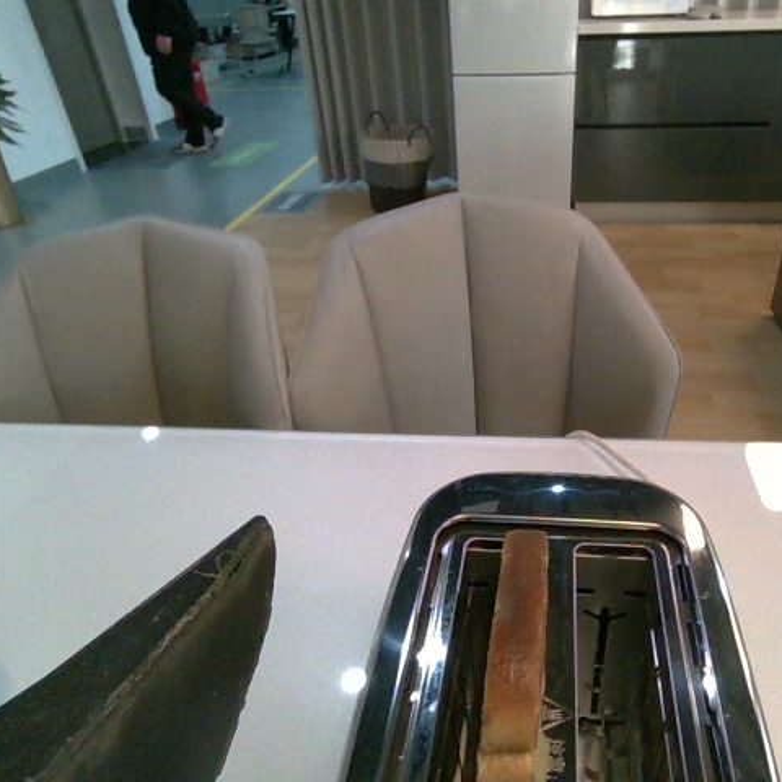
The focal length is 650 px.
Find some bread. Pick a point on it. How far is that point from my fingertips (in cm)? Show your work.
Where the fingertips would meet: at (537, 544), depth ≈ 10.0 cm
Bread: at (514, 683), depth ≈ 20.0 cm
Ahead = object depth − fingertip depth = 20.0 − 10.0 = 10.0 cm
Right of the fingertips ≈ 0.1 cm
Down from the fingertips ≈ 6.6 cm
Straight-line distance = √(ahead² + right² + down²) = √(10.0² + 0.1² + 6.6²) = 12.0 cm
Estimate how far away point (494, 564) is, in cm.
31.6
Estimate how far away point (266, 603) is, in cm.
9.6
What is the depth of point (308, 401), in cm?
77.0
